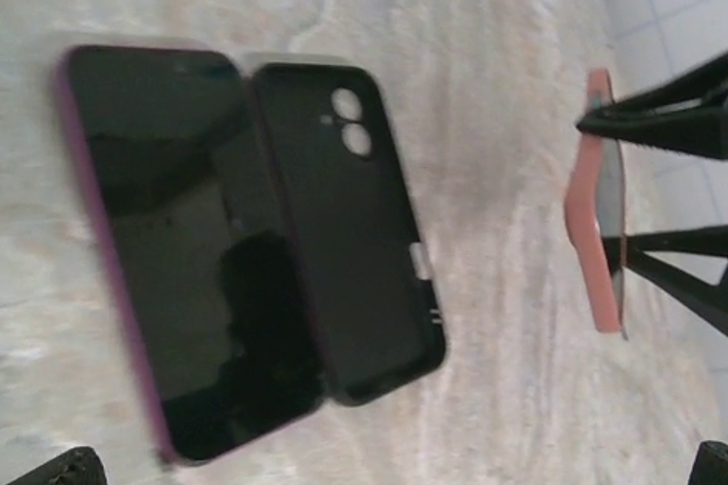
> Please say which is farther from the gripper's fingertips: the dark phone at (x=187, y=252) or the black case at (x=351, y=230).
the black case
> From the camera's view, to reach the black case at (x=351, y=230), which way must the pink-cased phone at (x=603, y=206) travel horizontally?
left
